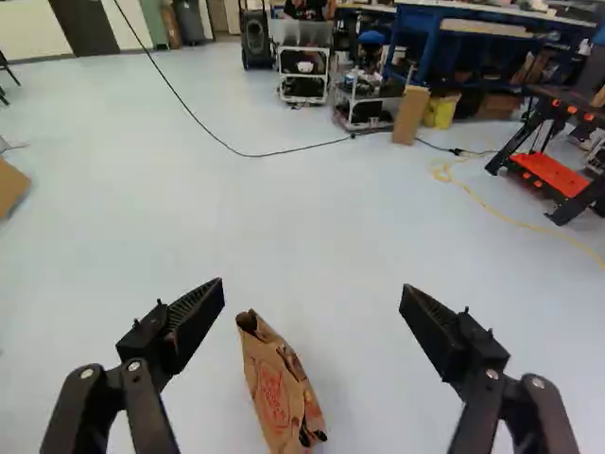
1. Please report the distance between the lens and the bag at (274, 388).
Approx. 24.2 in
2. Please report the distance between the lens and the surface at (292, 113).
Approx. 102.9 in
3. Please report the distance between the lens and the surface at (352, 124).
Approx. 86.9 in
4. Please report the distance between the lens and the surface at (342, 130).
Approx. 90.3 in
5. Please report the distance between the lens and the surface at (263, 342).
Approx. 23.3 in
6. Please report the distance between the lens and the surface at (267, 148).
Approx. 79.6 in
